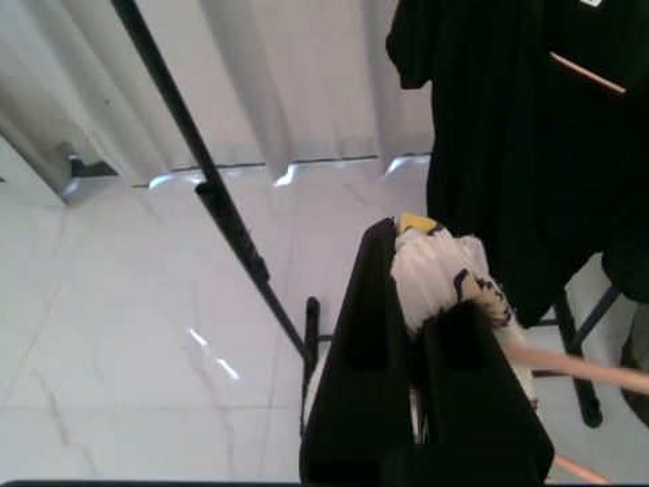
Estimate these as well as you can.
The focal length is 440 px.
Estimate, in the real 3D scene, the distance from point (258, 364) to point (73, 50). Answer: The real-world distance between point (258, 364) and point (73, 50) is approximately 1.05 m.
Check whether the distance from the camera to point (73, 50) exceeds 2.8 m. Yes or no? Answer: No.
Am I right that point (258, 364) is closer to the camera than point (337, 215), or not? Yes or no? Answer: Yes.
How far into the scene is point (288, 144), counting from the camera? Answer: Point (288, 144) is at a depth of 1.64 m.
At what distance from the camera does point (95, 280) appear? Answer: The range from the camera to point (95, 280) is 1.55 m.
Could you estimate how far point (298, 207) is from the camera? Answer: The range from the camera to point (298, 207) is 1.60 m.
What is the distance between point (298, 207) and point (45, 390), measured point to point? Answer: A string stretched from point (298, 207) to point (45, 390) would measure 0.95 m.
